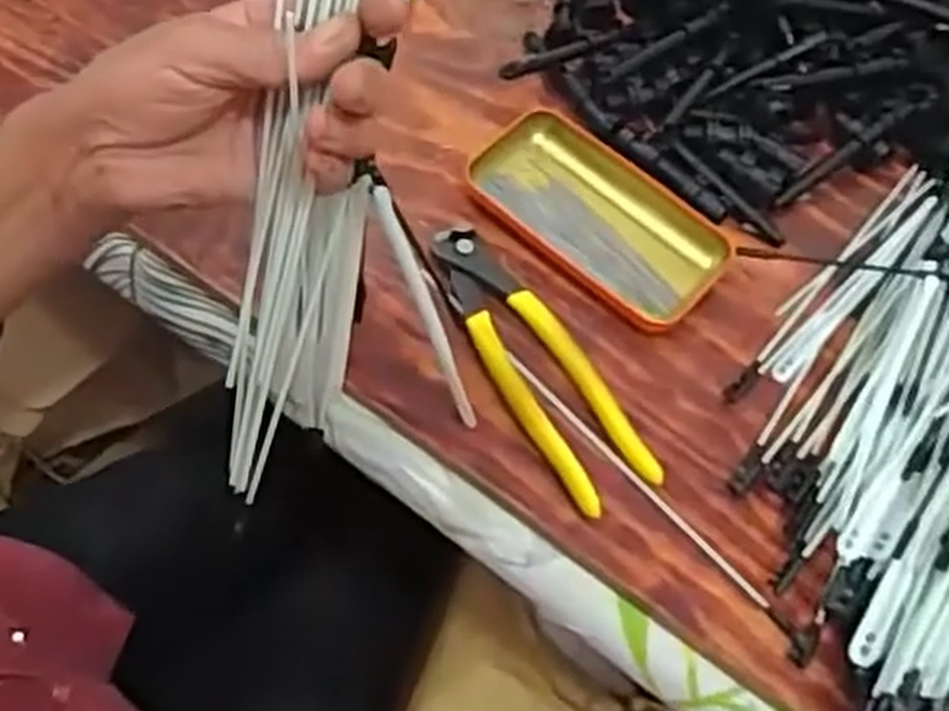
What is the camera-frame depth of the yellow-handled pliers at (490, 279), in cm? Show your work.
Opposite edges: (432, 237), (665, 481)
True span across the view ≈ 17.0 cm
Apparent span = √((665 - 432)² + (481 - 237)²) = 337 px
Focal length ≈ 1020 px
Depth = focal length × true span / apparent span = 1020 × 17.0 / 337 = 51.5 cm
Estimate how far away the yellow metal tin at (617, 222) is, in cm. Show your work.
Opposite edges: (491, 141), (703, 299)
True span across the view ≈ 14.6 cm
Apparent span = √((703 - 491)² + (299 - 141)²) = 264 px
Depth = focal length × true span / apparent span = 1020 × 14.6 / 264 = 56.4 cm
